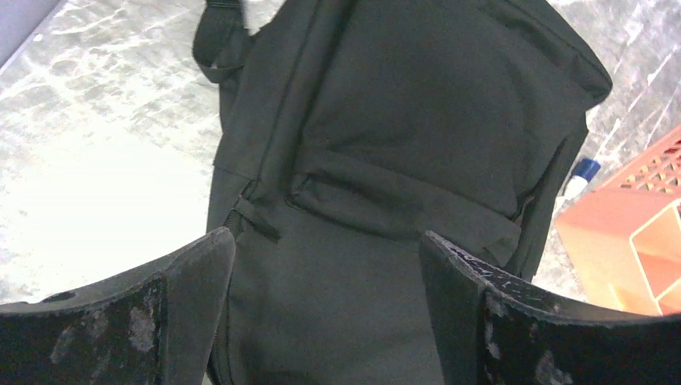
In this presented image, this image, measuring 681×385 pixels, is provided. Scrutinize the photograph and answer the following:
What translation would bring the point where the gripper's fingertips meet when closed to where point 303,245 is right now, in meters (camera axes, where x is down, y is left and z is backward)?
(0.021, 0.021, -0.112)

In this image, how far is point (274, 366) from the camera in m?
0.25

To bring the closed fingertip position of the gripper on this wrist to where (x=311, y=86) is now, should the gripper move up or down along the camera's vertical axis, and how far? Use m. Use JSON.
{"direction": "up", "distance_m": 0.091}

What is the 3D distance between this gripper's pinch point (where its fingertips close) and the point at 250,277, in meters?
0.11

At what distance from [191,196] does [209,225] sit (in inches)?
4.12

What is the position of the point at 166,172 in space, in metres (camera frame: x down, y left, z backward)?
(-0.020, 0.152, -0.304)

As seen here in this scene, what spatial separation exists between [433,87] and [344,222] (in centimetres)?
12.6

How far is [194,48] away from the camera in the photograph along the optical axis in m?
0.28

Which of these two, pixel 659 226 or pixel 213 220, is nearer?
pixel 213 220

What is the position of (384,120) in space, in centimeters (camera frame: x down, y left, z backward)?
(-5.6, -3.4, -26.1)

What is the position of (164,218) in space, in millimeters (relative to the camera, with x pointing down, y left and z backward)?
(21, 157, -308)

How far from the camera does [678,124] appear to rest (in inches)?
17.66

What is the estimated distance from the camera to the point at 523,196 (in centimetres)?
32.6

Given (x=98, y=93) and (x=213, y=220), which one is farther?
(x=98, y=93)

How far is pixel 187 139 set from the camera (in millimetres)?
305

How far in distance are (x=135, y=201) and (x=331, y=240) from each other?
17.7 cm

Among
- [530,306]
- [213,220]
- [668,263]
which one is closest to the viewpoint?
[530,306]

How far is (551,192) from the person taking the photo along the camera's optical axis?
334 millimetres

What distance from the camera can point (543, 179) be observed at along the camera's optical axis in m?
0.33

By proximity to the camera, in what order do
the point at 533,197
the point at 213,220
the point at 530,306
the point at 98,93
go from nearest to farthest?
the point at 530,306 → the point at 213,220 → the point at 98,93 → the point at 533,197

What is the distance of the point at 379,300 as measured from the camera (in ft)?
0.96

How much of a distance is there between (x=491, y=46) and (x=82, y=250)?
0.38 metres

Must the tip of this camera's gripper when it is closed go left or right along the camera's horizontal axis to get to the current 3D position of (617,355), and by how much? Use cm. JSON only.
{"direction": "right", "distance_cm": 4.4}

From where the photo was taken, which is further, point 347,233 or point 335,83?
point 347,233

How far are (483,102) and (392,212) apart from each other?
0.12m

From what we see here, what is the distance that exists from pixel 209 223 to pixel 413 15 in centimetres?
20.6

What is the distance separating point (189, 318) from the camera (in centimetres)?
10.4
